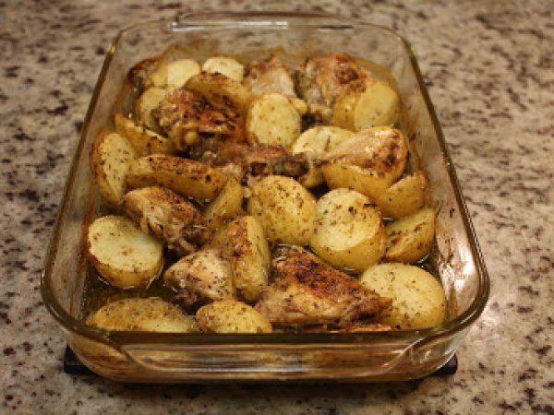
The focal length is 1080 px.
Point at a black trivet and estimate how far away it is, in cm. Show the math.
Pixel: (80, 368)
Edges: (64, 365), (457, 368)
Span in pixels = √((457 − 64)² + (368 − 365)²) = 393 px
Physical span ≈ 20.7 cm
Distance from the camera = focal length × physical span ÷ span in pixels = 1080 × 20.7 ÷ 393 = 56.9 cm
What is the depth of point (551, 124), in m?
0.775
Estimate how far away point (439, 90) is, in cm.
81.1
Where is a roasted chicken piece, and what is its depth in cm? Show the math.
Pixel: (316, 294)
Edges: (270, 284), (384, 309)
Span in pixels = √((384 − 270)² + (309 − 284)²) = 117 px
Physical span ≈ 6.0 cm
Distance from the camera = focal length × physical span ÷ span in pixels = 1080 × 6.0 ÷ 117 = 55.4 cm
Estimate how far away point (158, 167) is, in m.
0.608
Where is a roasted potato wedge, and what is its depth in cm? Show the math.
Pixel: (143, 316)
Edges: (90, 314), (195, 320)
Span in pixels = √((195 − 90)² + (320 − 314)²) = 105 px
Physical span ≈ 5.5 cm
Distance from the camera = focal length × physical span ÷ span in pixels = 1080 × 5.5 ÷ 105 = 56.6 cm
